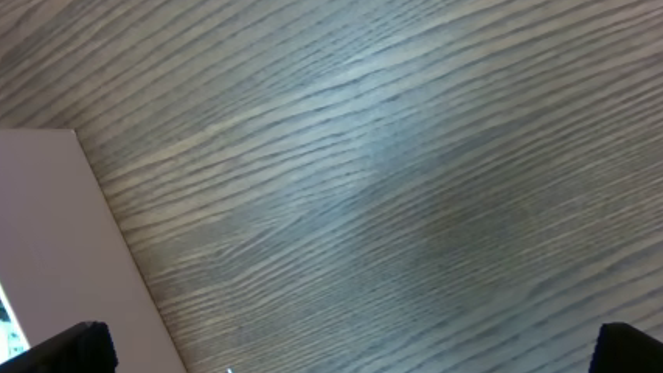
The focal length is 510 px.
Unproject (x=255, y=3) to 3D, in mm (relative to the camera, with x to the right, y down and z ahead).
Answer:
(-46, -110, 301)

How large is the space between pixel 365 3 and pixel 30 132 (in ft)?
0.678

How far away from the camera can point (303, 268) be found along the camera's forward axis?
313mm

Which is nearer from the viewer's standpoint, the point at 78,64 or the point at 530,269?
the point at 530,269

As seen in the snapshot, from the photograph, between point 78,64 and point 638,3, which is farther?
point 78,64

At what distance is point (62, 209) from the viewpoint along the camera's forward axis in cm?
28.7

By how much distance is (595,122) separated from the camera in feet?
0.918

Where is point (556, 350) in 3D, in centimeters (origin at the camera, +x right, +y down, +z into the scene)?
(13.3, 9.6, 29.5)

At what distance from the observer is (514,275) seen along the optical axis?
11.60 inches

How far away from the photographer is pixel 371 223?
0.997 feet

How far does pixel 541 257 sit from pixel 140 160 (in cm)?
25.2

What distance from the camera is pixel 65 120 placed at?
32.6cm

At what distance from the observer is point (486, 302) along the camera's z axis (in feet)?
0.979

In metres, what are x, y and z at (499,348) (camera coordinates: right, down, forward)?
(0.100, 0.096, 0.300)

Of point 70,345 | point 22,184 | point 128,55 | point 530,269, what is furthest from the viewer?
point 128,55

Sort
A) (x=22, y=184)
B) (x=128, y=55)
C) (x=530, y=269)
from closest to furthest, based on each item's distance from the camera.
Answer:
(x=22, y=184) < (x=530, y=269) < (x=128, y=55)

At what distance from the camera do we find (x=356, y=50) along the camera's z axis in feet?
0.969

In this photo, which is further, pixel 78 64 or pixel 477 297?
pixel 78 64

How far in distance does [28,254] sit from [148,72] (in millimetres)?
127

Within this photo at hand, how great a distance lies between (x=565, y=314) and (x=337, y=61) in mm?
200

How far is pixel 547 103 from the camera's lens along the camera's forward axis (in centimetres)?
28.3

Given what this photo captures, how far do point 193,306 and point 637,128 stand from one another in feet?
0.940

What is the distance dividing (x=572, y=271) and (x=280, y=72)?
20.8 centimetres
